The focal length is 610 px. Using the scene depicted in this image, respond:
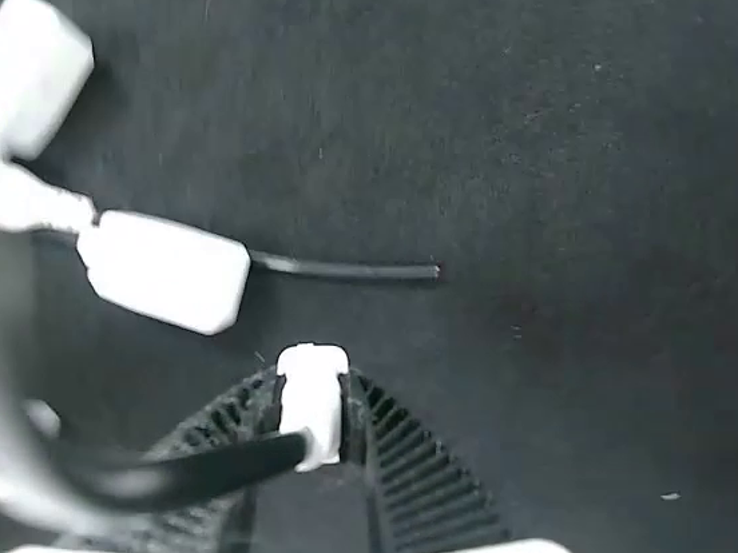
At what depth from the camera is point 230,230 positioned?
21.6 cm

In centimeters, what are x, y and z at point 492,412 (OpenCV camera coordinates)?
(4.4, 4.8, 21.9)

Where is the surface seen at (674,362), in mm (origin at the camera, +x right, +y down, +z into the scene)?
(109, 31, 224)

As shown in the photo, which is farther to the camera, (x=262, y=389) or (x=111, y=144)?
(x=111, y=144)

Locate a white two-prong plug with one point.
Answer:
[312,369]

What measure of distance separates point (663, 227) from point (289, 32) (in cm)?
15.3

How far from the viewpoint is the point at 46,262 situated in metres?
0.21

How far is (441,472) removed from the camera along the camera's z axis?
0.309 ft

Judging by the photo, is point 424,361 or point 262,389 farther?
point 424,361

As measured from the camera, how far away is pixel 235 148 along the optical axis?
21.7 cm

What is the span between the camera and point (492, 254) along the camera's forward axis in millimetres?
221

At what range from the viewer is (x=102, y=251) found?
196 mm

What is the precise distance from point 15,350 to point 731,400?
0.838 ft

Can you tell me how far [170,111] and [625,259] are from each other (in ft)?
0.56

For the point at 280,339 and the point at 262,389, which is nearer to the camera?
the point at 262,389

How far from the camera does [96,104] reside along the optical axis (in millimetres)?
214

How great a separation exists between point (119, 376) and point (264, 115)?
0.11 meters

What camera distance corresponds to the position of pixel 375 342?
21.7 centimetres
